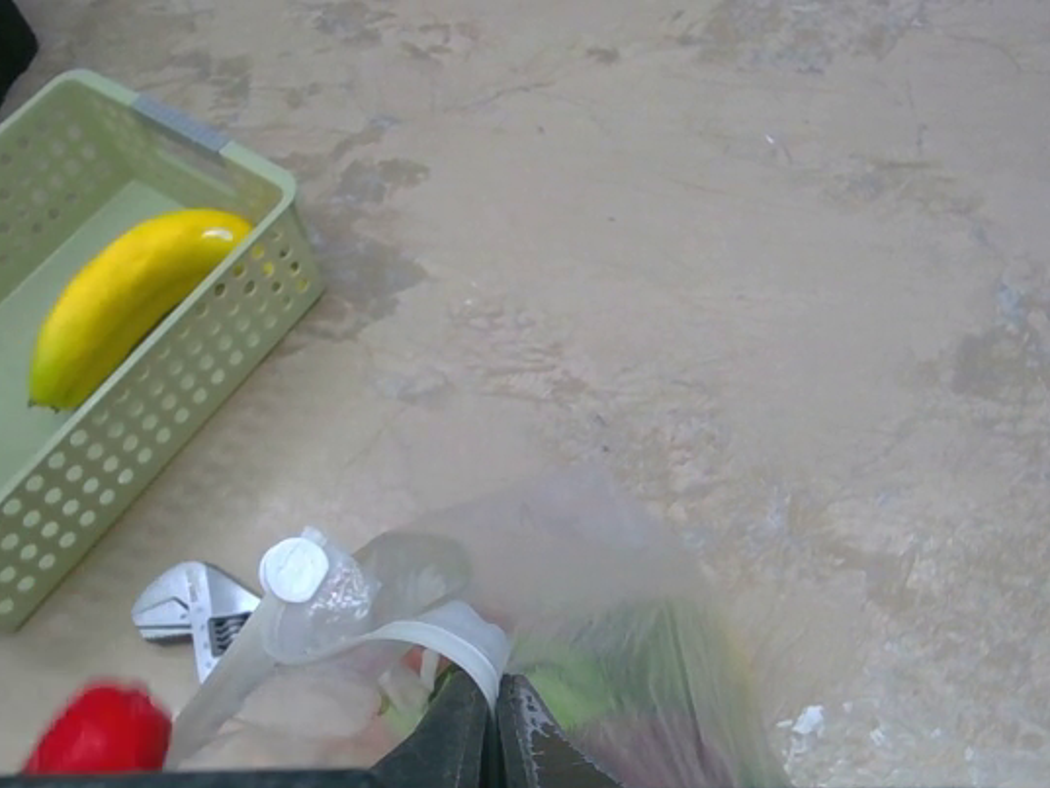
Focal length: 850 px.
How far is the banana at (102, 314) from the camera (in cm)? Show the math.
Actual size: about 14.0 cm
Endpoints: (29, 390), (206, 210)
Apparent size = sqrt((206 - 29)^2 + (390 - 210)^2) = 252 px
Depth = focal length * actual size / apparent size = 850 * 14.0 / 252 = 47.2 cm
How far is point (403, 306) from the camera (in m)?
0.512
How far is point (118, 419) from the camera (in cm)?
43.1
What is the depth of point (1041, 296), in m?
0.454
